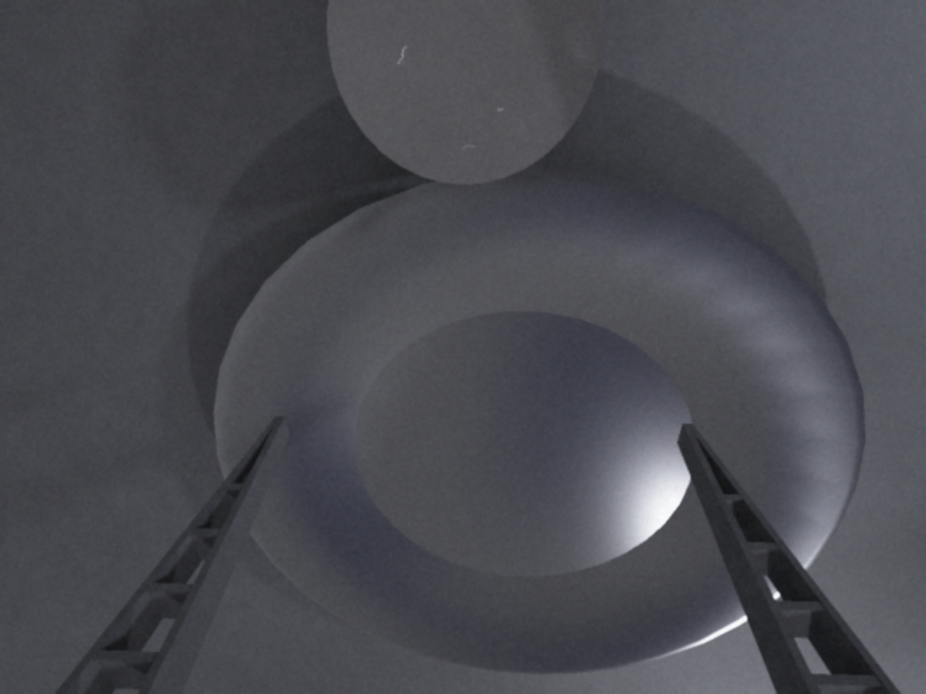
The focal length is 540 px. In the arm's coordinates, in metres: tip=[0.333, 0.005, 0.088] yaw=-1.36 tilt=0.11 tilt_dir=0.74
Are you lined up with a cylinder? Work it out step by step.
Cylinder: at (465, 78)
Spot straight below the gripper: (491, 320)
Offset right in the picture ~ -0.006 m
Offset up in the picture ~ 0.081 m
Picture right, in the arm's axes = (cos(yaw), sin(yaw)) = (cos(-1.36), sin(-1.36)) = (0.209, -0.978)
Picture up, in the arm's axes = (-sin(yaw), cos(yaw)) = (0.978, 0.209)
Move = offset right * picture right + offset up * picture up = -0.006 * (0.209, -0.978) + 0.081 * (0.978, 0.209) = (0.078, 0.023) m
New position = tip + move = (0.333, 0.005) + (0.078, 0.023) = (0.411, 0.028) m
Length of the move = sqrt(0.078**2 + 0.023**2) = 0.081 m
Lined up (within 0.02 m)? 0.081 >= 0.02, so no
